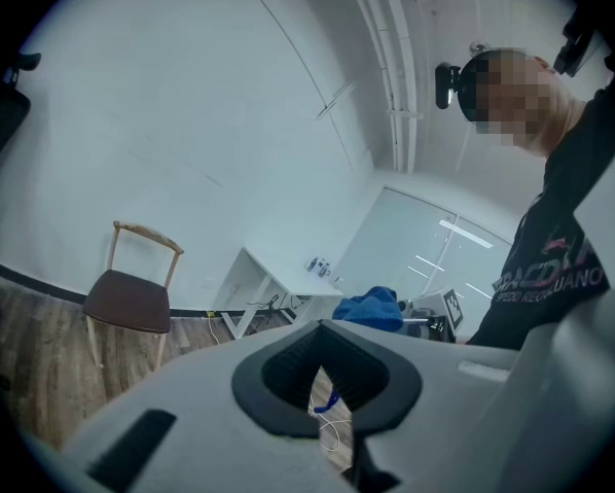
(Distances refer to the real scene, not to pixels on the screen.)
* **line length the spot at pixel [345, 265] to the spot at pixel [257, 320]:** 1.33 m
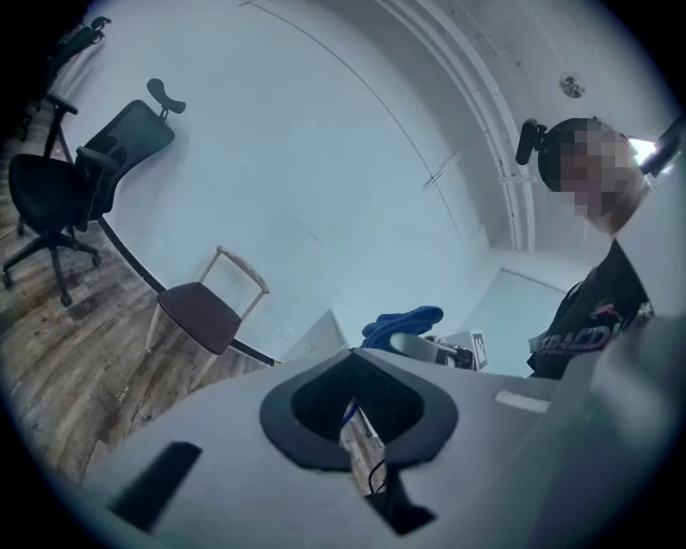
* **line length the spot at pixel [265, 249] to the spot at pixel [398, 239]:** 1.01 m
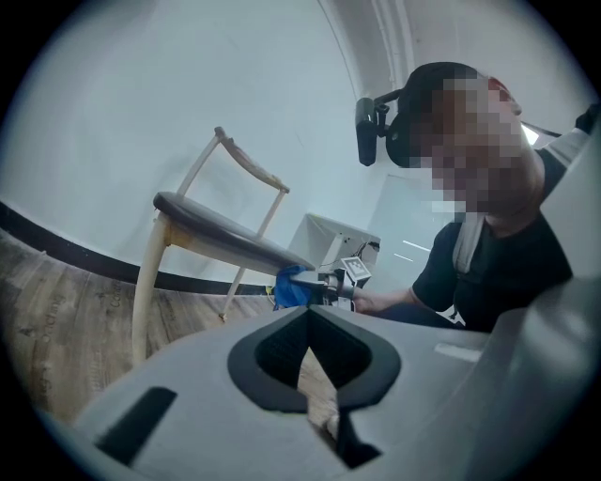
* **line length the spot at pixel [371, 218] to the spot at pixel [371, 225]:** 0.14 m
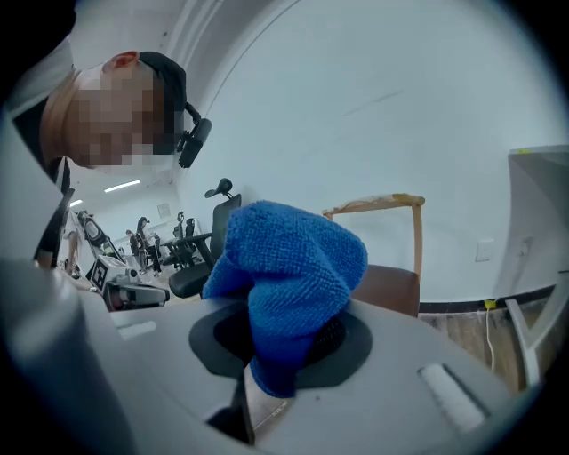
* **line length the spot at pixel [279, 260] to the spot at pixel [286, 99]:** 0.97 m
